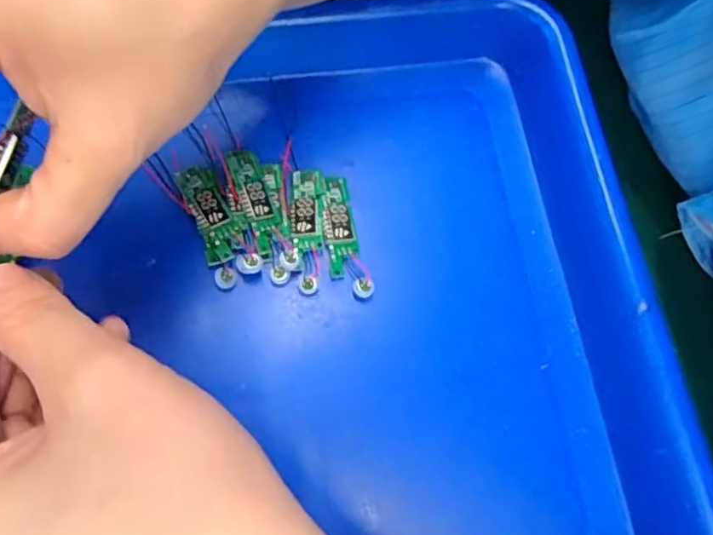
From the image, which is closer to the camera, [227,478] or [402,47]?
[227,478]

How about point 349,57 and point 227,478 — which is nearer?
point 227,478

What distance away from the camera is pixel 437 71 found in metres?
0.274

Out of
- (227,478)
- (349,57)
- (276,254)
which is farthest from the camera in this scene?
(349,57)

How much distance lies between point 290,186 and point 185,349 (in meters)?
0.078

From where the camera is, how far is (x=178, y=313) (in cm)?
24.5

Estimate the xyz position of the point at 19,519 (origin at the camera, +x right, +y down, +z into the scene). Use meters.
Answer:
(-0.062, 0.046, 0.112)

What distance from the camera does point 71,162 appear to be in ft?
0.487

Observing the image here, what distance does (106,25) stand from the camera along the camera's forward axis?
139mm

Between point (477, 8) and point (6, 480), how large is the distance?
239 millimetres

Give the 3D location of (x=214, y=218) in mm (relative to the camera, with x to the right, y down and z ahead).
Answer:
(-55, -19, 232)

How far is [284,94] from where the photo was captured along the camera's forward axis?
265 millimetres

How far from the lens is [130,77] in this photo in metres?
0.145

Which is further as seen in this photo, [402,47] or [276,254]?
[402,47]

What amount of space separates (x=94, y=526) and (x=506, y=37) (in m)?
0.240

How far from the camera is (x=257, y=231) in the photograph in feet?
0.769

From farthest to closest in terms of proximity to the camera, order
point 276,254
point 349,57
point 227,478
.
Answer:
point 349,57, point 276,254, point 227,478

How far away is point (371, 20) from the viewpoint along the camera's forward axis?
25.7 centimetres

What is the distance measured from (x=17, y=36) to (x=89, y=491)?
9.8 centimetres

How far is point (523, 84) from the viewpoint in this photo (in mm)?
272

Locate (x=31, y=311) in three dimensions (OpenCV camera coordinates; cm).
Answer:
(-7.8, 1.0, 14.3)

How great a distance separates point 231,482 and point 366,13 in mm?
200
